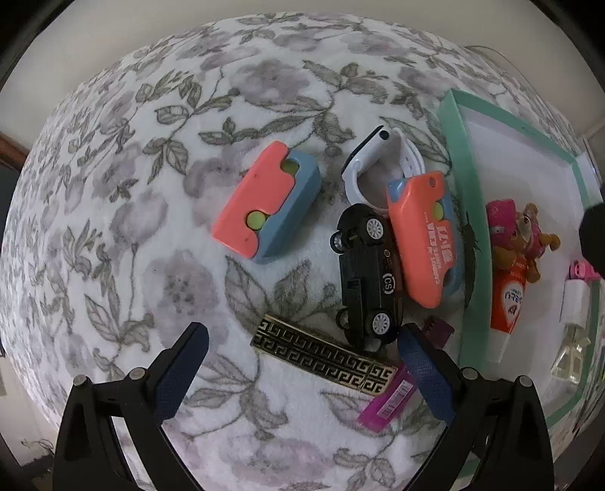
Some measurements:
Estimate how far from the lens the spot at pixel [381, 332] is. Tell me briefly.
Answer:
Maybe 9.9 centimetres.
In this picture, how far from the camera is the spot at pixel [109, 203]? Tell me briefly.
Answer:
I'd say 15.3 centimetres.
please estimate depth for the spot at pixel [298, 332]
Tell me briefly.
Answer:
12.0 centimetres.
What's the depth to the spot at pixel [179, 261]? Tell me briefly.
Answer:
That's 14.1 centimetres.
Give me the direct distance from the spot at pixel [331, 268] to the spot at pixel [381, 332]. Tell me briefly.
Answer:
My estimate is 5.0 centimetres.
